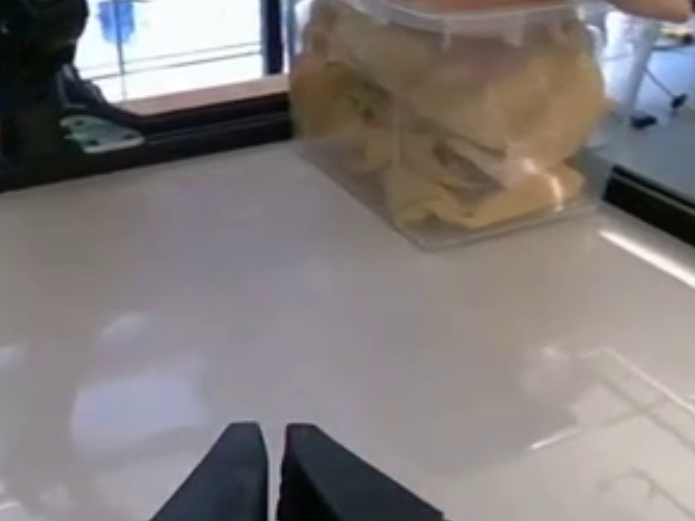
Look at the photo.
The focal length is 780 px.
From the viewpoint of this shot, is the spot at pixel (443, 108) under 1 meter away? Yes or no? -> Yes
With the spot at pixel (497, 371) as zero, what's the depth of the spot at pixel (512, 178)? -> Roughly 0.112 meters
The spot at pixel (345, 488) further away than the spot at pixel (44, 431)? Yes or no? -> No
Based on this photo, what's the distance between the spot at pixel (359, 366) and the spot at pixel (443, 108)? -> Roughly 0.173 meters
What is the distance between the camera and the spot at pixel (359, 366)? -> Roughly 0.407 meters
